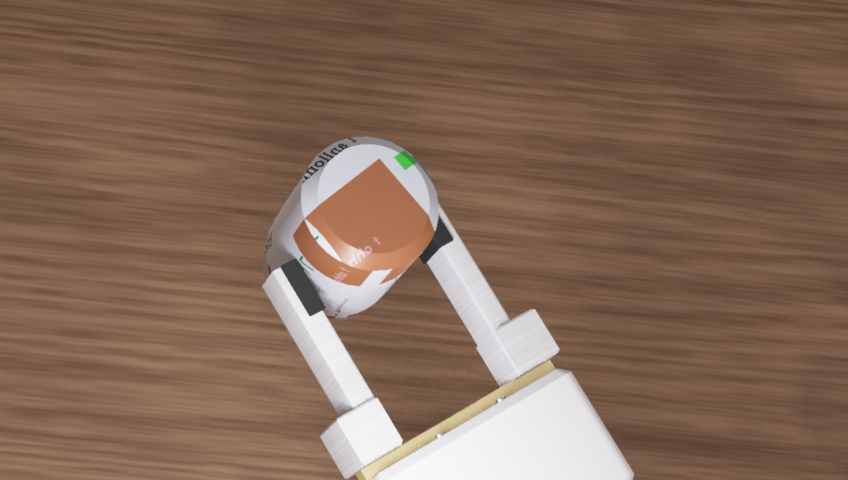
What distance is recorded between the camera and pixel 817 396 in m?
1.056

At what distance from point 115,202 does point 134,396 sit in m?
0.120

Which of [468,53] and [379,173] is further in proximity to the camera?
[468,53]

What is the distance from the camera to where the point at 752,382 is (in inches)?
41.48

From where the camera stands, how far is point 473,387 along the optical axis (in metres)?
1.028

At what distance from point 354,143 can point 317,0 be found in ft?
1.157

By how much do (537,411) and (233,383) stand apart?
0.263m

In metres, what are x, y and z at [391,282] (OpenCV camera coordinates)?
(-0.015, 0.019, 0.805)

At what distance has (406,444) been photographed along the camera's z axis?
0.791 m

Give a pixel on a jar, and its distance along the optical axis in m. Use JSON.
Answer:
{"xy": [355, 223], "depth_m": 0.769}

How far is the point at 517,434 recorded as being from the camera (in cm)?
79.2

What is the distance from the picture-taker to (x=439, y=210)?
32.46 inches

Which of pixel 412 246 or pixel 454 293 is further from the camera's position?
pixel 454 293

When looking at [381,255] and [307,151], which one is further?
[307,151]

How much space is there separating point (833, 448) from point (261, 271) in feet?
1.148

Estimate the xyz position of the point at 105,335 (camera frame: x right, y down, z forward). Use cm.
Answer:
(-18.0, 5.4, 100.9)

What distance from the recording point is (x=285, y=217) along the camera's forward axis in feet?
2.625

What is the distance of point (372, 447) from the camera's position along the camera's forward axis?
2.539 feet
